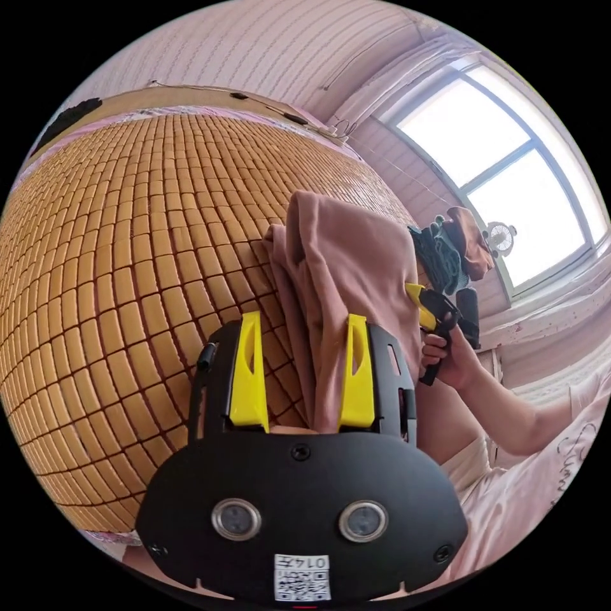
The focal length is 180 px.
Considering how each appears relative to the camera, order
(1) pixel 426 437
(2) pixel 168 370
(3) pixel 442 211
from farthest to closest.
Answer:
(3) pixel 442 211 → (1) pixel 426 437 → (2) pixel 168 370

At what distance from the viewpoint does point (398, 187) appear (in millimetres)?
1213

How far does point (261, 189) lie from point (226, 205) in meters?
0.09

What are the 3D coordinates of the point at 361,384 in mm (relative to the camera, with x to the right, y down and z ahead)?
(24, 32, 74)

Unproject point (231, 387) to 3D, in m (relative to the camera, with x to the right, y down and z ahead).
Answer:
(-0.033, 0.033, 0.070)

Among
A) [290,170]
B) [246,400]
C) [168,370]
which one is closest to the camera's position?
[246,400]

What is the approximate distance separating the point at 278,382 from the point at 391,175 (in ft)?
5.94

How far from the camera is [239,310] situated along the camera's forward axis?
0.17 meters

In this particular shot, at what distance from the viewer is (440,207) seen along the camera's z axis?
105.2 cm

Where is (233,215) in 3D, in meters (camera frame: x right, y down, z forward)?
(-0.100, -0.131, 0.211)

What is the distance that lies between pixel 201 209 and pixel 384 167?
174.8 centimetres

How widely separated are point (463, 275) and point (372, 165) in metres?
1.44

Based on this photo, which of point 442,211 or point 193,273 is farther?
point 442,211

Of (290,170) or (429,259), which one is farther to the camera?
(429,259)

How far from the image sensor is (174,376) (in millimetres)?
119

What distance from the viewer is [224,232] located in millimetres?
194

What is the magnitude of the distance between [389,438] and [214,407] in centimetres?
6.8

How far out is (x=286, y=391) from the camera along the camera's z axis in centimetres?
16.6

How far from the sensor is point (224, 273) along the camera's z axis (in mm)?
177

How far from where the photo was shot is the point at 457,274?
1.594 feet

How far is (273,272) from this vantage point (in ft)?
0.66

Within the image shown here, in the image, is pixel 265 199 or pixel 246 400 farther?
pixel 265 199
